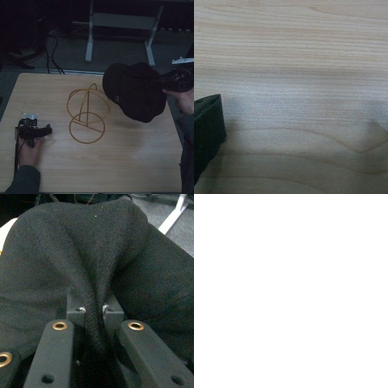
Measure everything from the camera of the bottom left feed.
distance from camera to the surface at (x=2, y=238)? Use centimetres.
The surface at (x=2, y=238) sits about 60.7 cm away.

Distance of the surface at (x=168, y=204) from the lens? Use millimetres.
Depth: 1683 mm.

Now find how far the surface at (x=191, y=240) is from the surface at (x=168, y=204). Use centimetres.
Best guess: 50.7 cm.

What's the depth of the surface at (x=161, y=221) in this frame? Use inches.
61.7 in or so.

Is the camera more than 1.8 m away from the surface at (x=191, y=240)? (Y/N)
N

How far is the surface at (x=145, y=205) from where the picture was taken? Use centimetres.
I'd say 171.5 cm.

